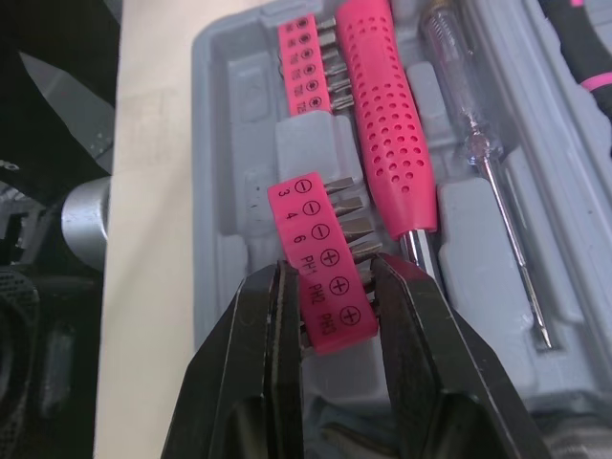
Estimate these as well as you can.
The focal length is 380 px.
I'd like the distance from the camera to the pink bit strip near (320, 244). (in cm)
10.0 cm or so.
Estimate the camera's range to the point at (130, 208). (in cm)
I'd say 16.8 cm.
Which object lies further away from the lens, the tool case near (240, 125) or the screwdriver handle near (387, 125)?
The tool case is further away.
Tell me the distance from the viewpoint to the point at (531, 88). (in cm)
Roughly 11.7 cm from the viewpoint.
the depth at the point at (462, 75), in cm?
Maybe 13.3 cm.
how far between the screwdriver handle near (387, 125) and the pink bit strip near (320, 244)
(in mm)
About 52 mm apart.
